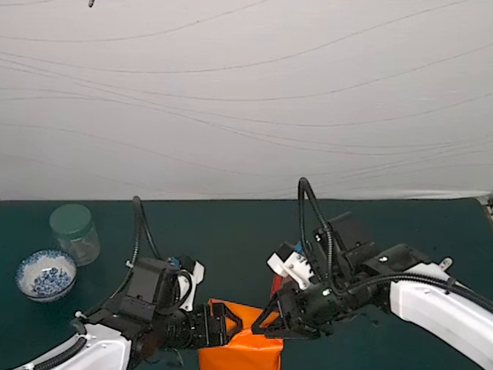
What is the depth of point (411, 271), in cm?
63.7
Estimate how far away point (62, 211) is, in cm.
108.0
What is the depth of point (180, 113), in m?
1.100
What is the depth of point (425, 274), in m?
0.626
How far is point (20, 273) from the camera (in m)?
1.054
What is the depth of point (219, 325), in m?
0.807
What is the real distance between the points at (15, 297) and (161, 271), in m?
0.453
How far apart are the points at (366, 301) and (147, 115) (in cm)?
65.6
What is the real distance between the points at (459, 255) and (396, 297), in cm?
60.9
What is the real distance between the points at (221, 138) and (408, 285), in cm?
63.6
